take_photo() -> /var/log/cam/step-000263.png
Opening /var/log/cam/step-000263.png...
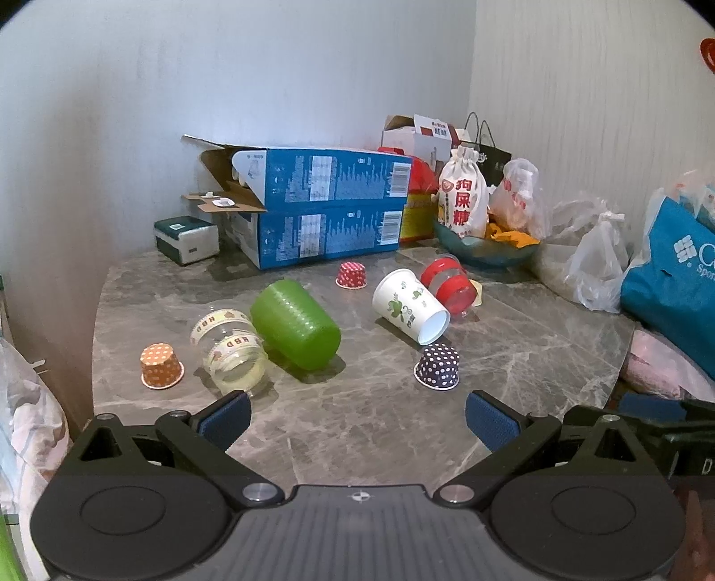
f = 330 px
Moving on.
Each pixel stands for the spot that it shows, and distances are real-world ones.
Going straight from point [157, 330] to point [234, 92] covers 538 mm.
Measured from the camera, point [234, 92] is 564 mm away.
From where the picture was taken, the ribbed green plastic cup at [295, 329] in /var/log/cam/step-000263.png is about 314 mm away.
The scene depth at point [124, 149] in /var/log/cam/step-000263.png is 480 mm.
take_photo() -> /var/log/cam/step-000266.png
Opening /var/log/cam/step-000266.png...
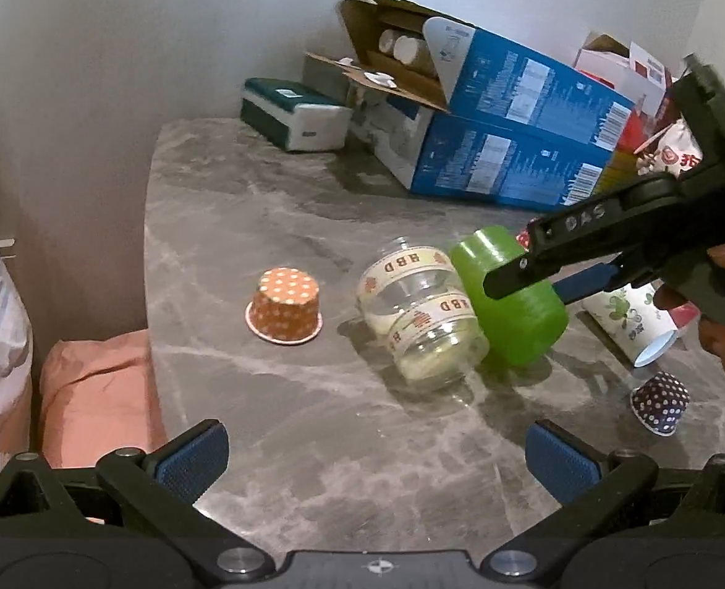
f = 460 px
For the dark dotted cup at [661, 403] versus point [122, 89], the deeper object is point [122, 89].
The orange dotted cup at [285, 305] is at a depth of 265 mm.
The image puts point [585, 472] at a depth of 97 mm.
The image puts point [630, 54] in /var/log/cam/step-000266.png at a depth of 669 mm.
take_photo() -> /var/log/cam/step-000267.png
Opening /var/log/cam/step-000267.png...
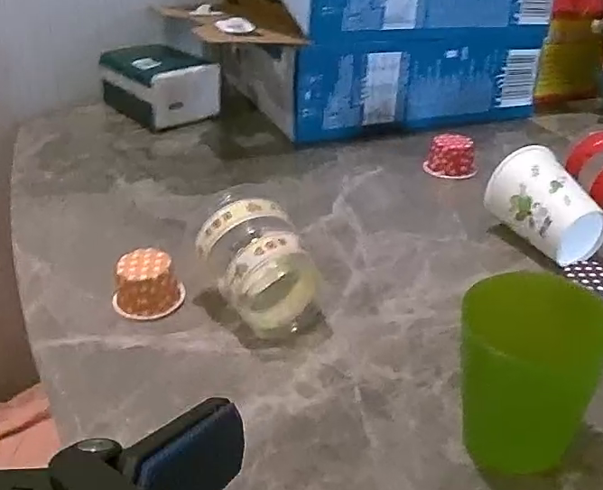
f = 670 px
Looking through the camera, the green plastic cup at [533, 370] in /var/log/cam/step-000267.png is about 262 mm away.
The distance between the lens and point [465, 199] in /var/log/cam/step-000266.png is 551 mm.
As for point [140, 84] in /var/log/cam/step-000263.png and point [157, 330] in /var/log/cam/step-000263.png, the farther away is point [140, 84] in /var/log/cam/step-000263.png.
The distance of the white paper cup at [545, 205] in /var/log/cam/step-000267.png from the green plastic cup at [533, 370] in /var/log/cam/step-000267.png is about 229 mm.
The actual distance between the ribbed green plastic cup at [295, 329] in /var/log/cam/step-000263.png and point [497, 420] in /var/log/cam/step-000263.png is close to 233 mm.
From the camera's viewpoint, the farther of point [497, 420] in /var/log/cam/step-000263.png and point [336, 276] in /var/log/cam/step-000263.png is point [336, 276] in /var/log/cam/step-000263.png.
